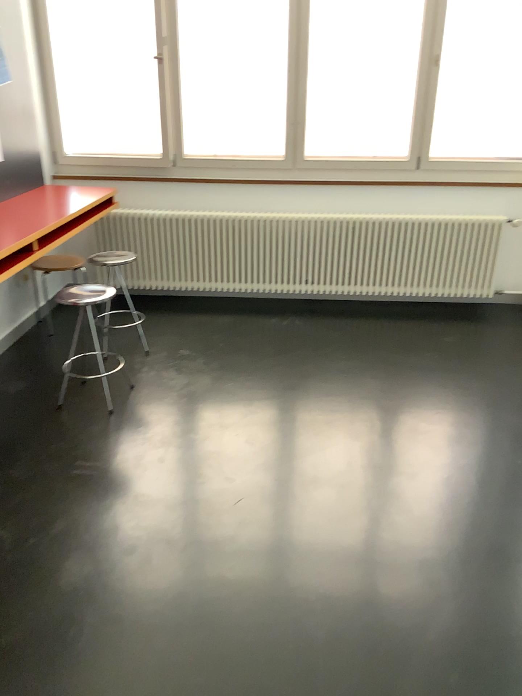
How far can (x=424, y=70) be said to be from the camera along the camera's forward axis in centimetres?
394

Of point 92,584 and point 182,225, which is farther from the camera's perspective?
point 182,225

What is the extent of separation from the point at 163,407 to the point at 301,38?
2686 mm

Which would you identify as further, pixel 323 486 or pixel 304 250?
pixel 304 250

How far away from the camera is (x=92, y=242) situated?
4.35m

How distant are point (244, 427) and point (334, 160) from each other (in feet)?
7.55

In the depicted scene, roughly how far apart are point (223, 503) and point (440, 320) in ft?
7.96

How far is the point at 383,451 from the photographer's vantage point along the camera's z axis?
8.75 ft

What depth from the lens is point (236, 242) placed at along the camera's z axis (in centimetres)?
434

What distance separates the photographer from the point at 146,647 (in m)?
1.72

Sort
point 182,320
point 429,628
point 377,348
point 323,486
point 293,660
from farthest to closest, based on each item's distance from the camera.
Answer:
point 182,320
point 377,348
point 323,486
point 429,628
point 293,660

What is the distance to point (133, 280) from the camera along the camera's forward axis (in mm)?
4523

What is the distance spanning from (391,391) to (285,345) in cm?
83

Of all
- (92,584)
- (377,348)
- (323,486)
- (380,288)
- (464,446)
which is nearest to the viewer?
(92,584)

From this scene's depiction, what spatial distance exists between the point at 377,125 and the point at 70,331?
2.63m

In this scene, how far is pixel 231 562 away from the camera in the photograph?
2031 mm

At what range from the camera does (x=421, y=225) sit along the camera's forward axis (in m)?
4.20

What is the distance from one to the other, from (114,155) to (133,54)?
2.34 feet

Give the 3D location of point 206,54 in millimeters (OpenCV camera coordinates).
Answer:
(-375, -2016, 4074)

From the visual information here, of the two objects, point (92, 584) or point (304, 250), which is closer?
point (92, 584)

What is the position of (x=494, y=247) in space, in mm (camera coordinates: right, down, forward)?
(1698, -672, 4176)

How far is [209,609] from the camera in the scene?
1.85m

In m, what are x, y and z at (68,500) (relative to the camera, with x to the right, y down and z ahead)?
(-0.77, 0.64, 2.33)
